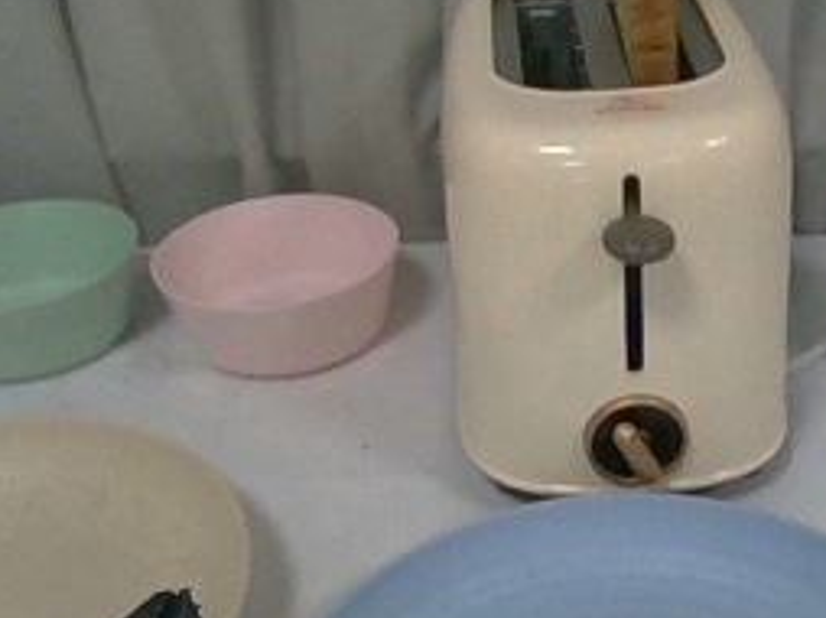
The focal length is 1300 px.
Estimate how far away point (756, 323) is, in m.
0.486
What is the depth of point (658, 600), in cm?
46.5
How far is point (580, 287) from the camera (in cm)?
46.2
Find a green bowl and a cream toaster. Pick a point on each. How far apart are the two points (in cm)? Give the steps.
Green bowl: at (63, 252), depth ≈ 67.7 cm
Cream toaster: at (619, 213), depth ≈ 44.8 cm
Offset in the image plane ≈ 28.2 cm
Depth offset = 67.7 − 44.8 = 22.9 cm
Total distance = √(offset in the image plane² + depth offset²) = √(28.2² + 22.9²) = 36.3 cm
